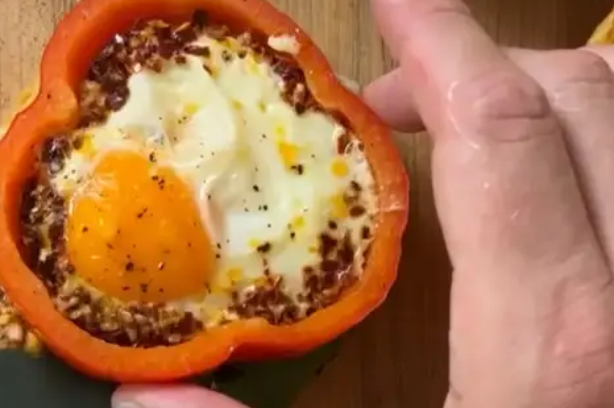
### How broad is the orange egg yolk, in centimeters?
3.1 cm.

### Determine whether the cooked egg white at pixel column 208, row 186 is wider than 2 cm. Answer yes or no.
Yes.

### Does a 20 cm opening suffice to grasp the red bell pepper ring at pixel column 65, row 117 across its width? Answer yes or no.
Yes.

### How much distance lies between the orange egg yolk at pixel column 139, row 233 and the stuffed red bell pepper at pixel column 183, row 191, point to point, in centimeters?
1.2 cm.

